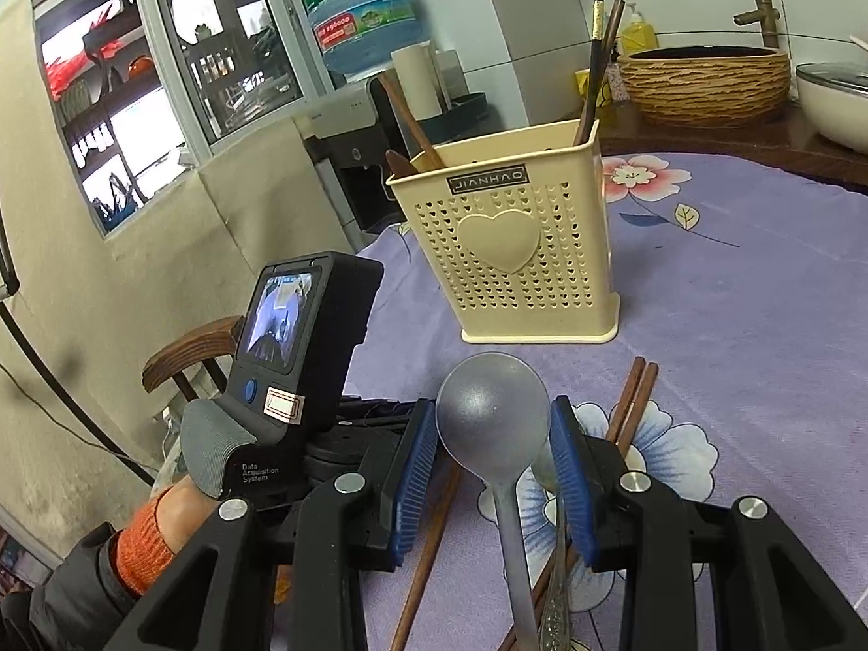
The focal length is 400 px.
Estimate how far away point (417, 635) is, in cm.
16.2
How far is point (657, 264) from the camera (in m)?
0.36
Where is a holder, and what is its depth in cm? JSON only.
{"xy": [515, 230], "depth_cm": 25.9}
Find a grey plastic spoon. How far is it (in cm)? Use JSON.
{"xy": [518, 551], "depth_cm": 10.8}
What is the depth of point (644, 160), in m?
0.55
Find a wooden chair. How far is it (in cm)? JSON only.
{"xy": [187, 355], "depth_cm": 51.6}
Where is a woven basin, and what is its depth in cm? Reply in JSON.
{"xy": [704, 80], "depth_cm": 54.9}
